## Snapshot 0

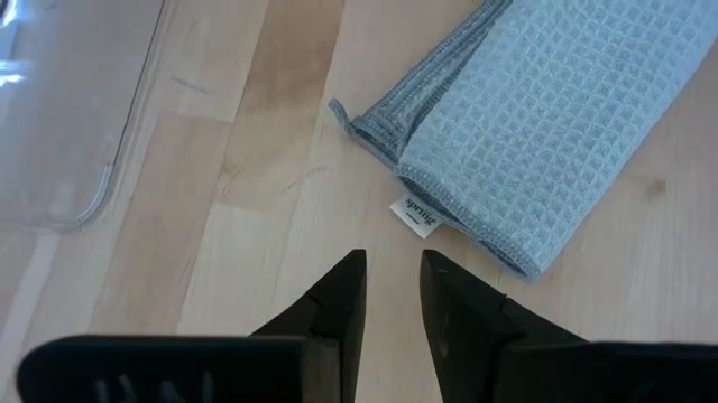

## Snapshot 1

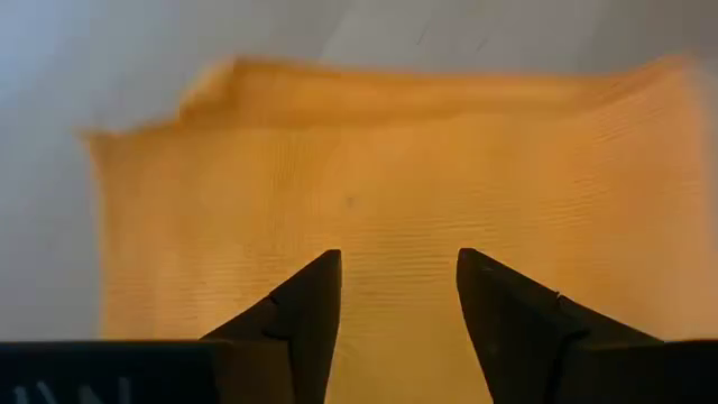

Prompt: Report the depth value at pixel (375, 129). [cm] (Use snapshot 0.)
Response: About 19.3 centimeters from the camera.

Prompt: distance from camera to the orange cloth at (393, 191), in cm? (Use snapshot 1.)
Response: About 14.6 centimeters from the camera.

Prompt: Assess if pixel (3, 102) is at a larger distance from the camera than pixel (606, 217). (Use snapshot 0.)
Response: Yes

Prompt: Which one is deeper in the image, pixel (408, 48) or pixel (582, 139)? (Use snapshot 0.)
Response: Pixel (408, 48) sits farther back.

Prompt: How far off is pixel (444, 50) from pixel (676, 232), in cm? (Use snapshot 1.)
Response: Around 11.9 centimeters, point to point.

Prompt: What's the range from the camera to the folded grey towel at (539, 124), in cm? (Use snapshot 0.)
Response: 17.7 centimeters.

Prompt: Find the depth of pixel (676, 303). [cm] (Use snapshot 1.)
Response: 13.4 centimeters from the camera.

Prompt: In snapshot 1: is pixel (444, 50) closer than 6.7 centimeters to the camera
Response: No

